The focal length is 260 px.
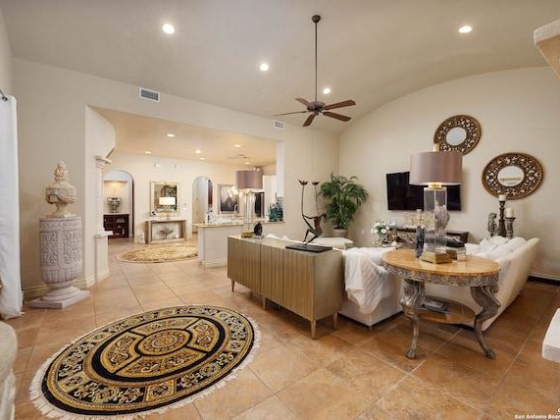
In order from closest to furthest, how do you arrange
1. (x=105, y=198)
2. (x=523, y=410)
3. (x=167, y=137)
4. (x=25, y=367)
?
(x=523, y=410), (x=25, y=367), (x=167, y=137), (x=105, y=198)

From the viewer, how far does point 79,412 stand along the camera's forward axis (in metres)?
1.65

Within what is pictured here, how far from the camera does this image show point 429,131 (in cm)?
565

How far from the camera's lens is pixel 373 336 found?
255 centimetres

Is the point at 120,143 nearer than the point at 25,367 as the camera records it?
No

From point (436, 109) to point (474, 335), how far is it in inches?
187

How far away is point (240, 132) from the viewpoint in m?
5.77

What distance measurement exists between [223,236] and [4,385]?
4.96 m

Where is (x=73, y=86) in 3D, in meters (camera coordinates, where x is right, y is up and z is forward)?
(-3.11, 1.86, 3.96)

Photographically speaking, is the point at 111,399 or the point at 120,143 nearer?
the point at 111,399

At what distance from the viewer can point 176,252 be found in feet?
22.1

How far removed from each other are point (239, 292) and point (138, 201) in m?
6.48

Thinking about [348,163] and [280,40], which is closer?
[280,40]

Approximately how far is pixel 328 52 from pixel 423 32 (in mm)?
1437

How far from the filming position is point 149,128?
17.7ft

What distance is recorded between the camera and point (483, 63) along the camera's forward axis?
458 cm

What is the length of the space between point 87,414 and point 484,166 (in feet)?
21.3

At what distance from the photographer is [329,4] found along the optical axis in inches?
130

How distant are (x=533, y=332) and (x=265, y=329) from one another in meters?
2.76

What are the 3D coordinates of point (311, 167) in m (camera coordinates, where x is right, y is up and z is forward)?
(0.85, 1.15, 6.93)

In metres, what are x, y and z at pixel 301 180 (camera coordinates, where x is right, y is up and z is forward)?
(0.57, 0.78, 6.70)

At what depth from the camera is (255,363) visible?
2.13m

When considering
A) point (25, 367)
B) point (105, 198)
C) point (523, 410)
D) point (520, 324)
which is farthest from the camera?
point (105, 198)
